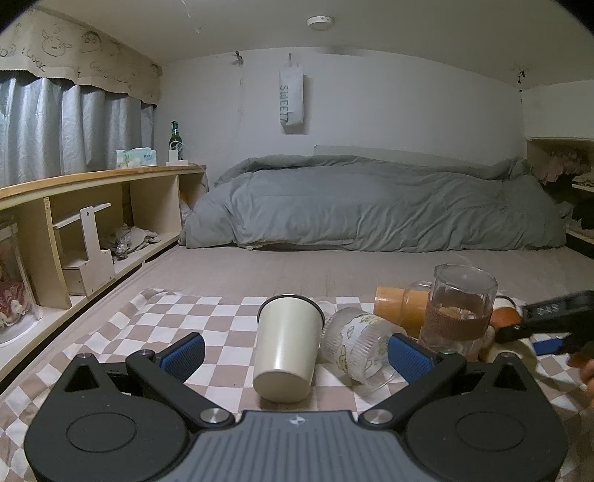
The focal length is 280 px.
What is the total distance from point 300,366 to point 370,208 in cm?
86.9

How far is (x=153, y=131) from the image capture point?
1.239 metres

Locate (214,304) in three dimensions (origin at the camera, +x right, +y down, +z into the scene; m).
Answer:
(-0.139, 0.060, 0.453)

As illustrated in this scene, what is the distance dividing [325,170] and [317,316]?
981 mm

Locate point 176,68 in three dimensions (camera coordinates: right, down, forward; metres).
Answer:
(-0.657, -1.100, 1.109)

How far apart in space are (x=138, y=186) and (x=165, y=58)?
762 millimetres

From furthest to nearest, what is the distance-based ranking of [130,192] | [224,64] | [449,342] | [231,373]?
1. [224,64]
2. [130,192]
3. [231,373]
4. [449,342]

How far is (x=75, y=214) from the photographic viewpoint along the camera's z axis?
46.8cm

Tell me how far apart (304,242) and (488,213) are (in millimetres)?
839

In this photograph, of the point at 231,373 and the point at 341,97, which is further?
the point at 341,97

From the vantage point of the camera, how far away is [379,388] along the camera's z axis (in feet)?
0.894

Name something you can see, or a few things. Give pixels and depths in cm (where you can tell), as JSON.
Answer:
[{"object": "brown band", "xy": [458, 308]}, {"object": "grey duvet", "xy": [371, 200], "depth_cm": 102.3}, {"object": "checkered cloth", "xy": [174, 315], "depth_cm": 41.0}, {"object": "cream cup", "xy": [285, 349], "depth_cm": 25.9}, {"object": "orange cup", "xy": [399, 308], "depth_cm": 31.5}, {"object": "ribbed patterned glass", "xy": [352, 341]}]

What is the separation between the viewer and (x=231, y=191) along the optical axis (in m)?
1.024

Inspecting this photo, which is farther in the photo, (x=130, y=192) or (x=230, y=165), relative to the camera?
(x=230, y=165)

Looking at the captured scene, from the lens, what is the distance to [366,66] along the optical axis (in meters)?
1.103

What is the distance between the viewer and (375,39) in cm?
93.8

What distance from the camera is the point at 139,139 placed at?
1092mm

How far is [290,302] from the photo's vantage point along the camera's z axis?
0.311m
